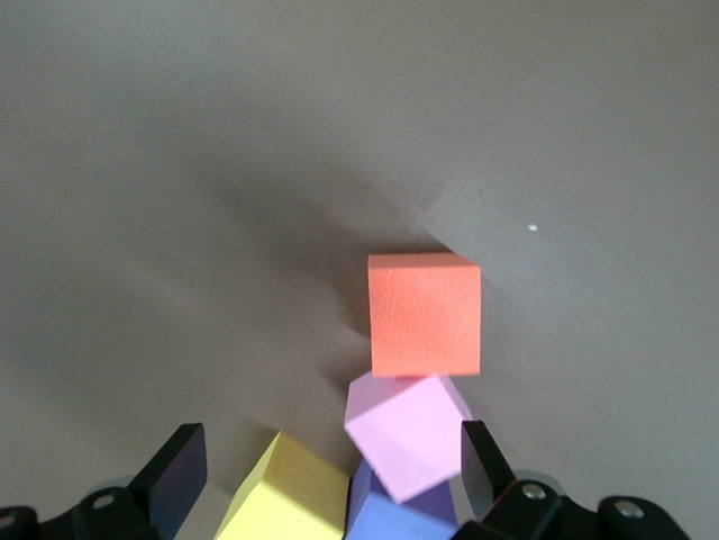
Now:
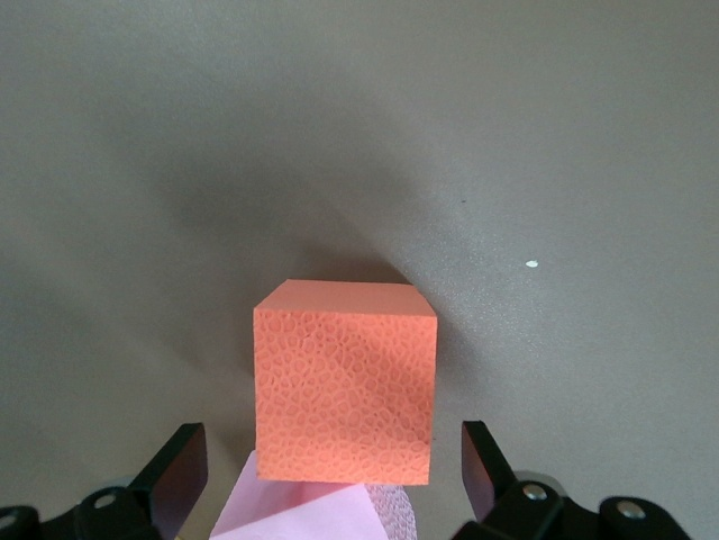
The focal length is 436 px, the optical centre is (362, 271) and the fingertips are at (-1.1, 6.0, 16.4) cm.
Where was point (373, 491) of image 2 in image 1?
[442, 379]
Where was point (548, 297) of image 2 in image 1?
[547, 249]
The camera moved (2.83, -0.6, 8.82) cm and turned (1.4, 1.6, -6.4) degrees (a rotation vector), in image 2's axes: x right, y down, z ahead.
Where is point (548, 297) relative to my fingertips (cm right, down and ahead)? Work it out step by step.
Same point in image 1: (547, 249)
Lens distortion: small
With the camera's turn undone = (547, 249) rotated by (-1.4, -1.6, 6.4) degrees = (533, 280)
Shift in y = 280 - 297 = -17 px
Pixels from centre = 280 - 271 = 9 px
Depth = (focal length × move down - pixels from centre × move ahead) / shift = (436 × (-0.6) - 9 × 8.82) / (-17) = (-261.6 - 79.38) / (-17) = -340.98 / (-17) = 20.1 cm
Right of the camera = (x - centre x) × depth / focal length = (548 - 362) × 20.1 / 436 = 8.6 cm
Down from the camera = (y - centre y) × depth / focal length = (297 - 271) × 20.1 / 436 = 1.2 cm
From the fingertips = (right, down, depth) - fingertips = (8.6, 1.2, 20.1) - (-1.1, 6.0, 16.4) = (9.7, -4.8, 3.7) cm
Between the fingers? no
